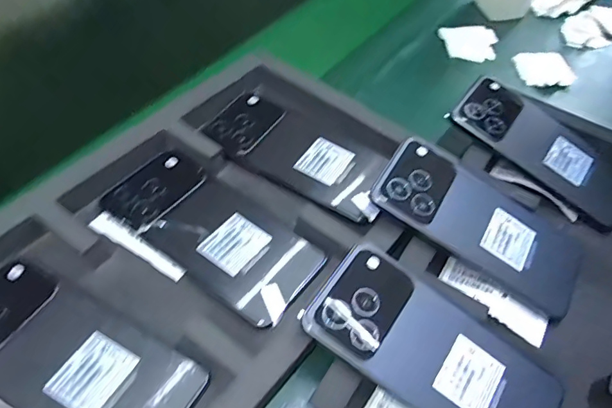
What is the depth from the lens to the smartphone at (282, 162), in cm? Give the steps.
Edges: (206, 121), (377, 215)
Actual size parallel to the image plane ≈ 16.2 cm
Size in the image = sqrt((377 - 206)^2 + (215 - 121)^2) = 195 px
Focal length ≈ 460 px
Distance from the camera = focal length * actual size / size in the image = 460 * 16.2 / 195 = 38.2 cm
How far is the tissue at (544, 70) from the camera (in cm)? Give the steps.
Edges: (516, 71), (572, 70)
Actual size parallel to the image plane ≈ 6.3 cm
Size in the image = sqrt((572 - 516)^2 + (71 - 70)^2) = 56 px
Distance from the camera = focal length * actual size / size in the image = 460 * 6.3 / 56 = 51.8 cm
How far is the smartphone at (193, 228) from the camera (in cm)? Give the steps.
Edges: (121, 181), (296, 298)
Actual size parallel to the image plane ≈ 15.3 cm
Size in the image = sqrt((296 - 121)^2 + (298 - 181)^2) = 211 px
Distance from the camera = focal length * actual size / size in the image = 460 * 15.3 / 211 = 33.4 cm
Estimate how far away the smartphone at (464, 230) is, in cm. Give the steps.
Edges: (389, 163), (575, 286)
Actual size parallel to the image plane ≈ 16.6 cm
Size in the image = sqrt((575 - 389)^2 + (286 - 163)^2) = 223 px
Distance from the camera = focal length * actual size / size in the image = 460 * 16.6 / 223 = 34.2 cm
